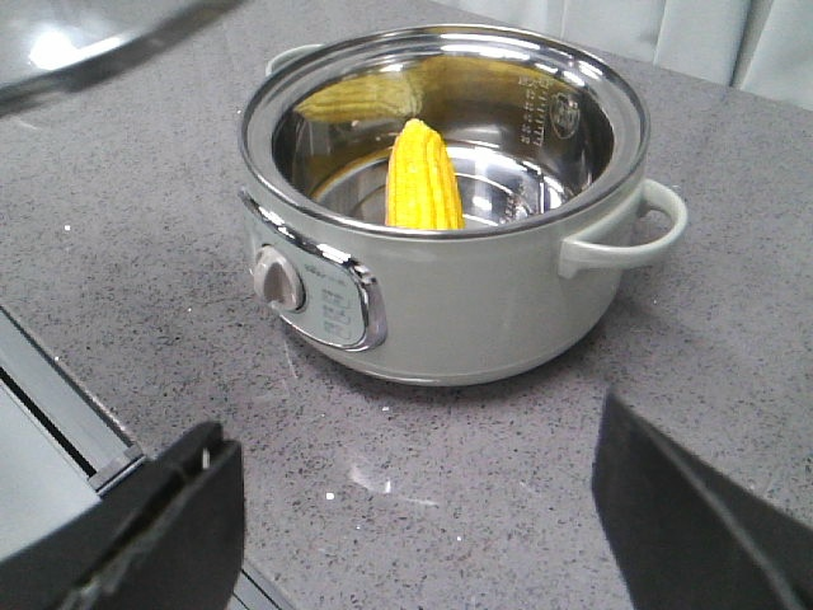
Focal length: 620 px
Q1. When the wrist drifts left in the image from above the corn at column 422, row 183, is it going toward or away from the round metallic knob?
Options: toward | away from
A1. toward

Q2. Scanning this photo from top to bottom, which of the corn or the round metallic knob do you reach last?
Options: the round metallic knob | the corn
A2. the round metallic knob

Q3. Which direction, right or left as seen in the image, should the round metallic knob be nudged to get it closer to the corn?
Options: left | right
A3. right

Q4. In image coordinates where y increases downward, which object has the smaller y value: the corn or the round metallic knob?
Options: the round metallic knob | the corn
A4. the corn

